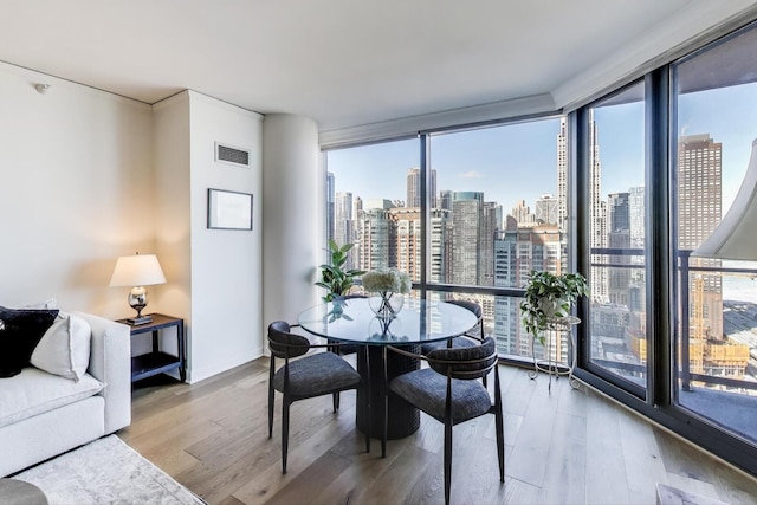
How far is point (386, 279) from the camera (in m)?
2.344
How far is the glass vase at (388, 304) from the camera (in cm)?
251.6
